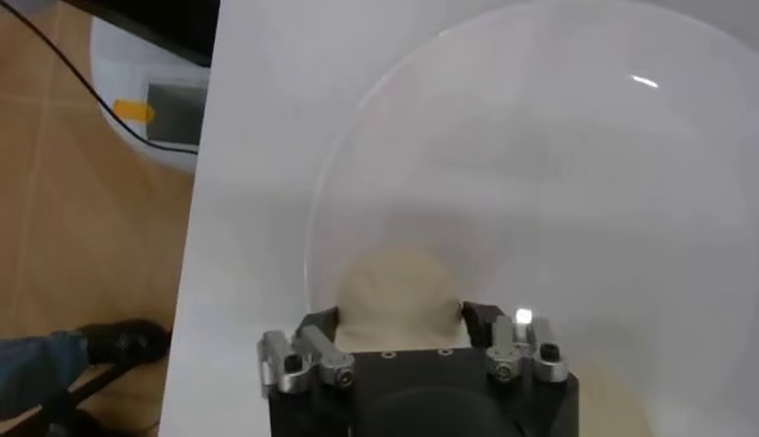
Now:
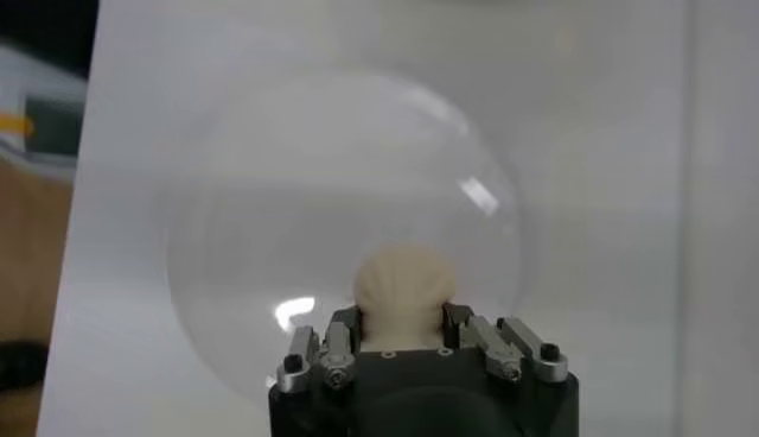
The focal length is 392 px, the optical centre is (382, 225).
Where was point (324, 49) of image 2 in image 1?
out of view
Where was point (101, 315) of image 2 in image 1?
[226, 338]
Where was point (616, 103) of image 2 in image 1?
out of view
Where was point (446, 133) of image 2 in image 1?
[727, 94]
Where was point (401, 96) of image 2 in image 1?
[653, 39]
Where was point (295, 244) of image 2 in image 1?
[480, 258]
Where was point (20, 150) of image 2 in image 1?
[142, 137]
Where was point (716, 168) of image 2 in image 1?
out of view
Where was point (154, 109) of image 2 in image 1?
[295, 71]
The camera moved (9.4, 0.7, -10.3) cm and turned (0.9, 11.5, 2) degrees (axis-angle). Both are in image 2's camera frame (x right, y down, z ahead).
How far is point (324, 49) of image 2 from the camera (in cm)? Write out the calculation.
Same point in image 1: out of view, so can't triangulate
Depth by eye ~ 38.4 cm
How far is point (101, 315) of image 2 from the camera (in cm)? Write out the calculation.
Same point in image 1: (226, 338)
Lens distortion: small
With the camera's turn undone = (226, 338) rotated by (-0.9, -11.5, -2) degrees = (129, 365)
Parallax in y = 365 - 315 = 50 px
Pixels from centre = 365 - 225 = 140 px
Depth = (focal length * move down - pixels from centre * move ahead) / parallax = (392 * 0.7 - 140 * (-10.3)) / 50 = (274.4 - (-1442)) / 50 = 1716.4 / 50 = 34.3 cm
